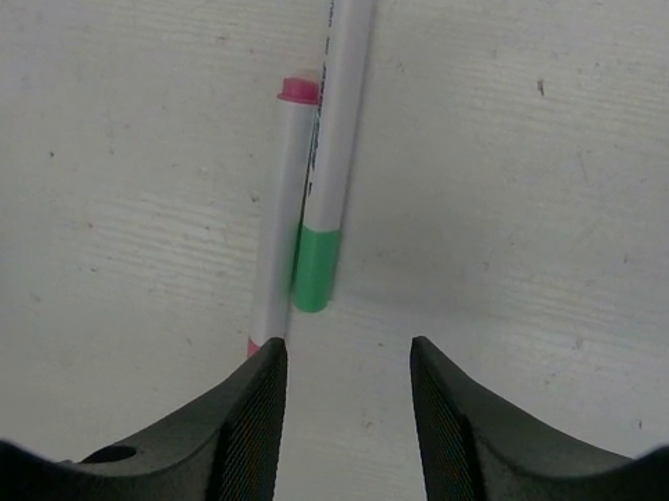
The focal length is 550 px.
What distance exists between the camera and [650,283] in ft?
0.593

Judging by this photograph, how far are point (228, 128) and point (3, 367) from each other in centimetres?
14.1

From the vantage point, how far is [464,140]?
17.6 centimetres

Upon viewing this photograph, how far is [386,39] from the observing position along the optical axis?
17.1 cm

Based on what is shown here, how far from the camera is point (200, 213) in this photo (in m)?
0.196

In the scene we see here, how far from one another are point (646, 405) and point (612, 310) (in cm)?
4.1

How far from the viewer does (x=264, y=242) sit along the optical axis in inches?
7.48

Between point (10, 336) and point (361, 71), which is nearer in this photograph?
point (361, 71)

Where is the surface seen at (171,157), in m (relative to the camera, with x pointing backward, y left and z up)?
(-0.191, 0.056, 0.032)

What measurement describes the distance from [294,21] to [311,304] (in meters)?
0.093

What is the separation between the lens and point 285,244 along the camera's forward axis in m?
0.189

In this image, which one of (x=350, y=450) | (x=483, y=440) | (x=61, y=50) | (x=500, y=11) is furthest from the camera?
(x=350, y=450)

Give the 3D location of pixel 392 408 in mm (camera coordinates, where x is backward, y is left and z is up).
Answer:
(-208, -22, -61)

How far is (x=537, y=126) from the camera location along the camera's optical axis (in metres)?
0.172

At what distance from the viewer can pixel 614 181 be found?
0.173 m

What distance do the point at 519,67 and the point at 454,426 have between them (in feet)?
0.407

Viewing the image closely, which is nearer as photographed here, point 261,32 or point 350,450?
point 261,32

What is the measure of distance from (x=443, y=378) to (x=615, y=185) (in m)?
0.107

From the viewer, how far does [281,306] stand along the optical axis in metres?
0.197

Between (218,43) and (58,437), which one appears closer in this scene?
(218,43)

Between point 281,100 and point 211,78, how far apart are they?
0.084 feet

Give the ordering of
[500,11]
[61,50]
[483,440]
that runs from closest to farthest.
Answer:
[483,440], [500,11], [61,50]

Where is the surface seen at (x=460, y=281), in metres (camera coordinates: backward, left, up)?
(-0.190, -0.044, -0.011)
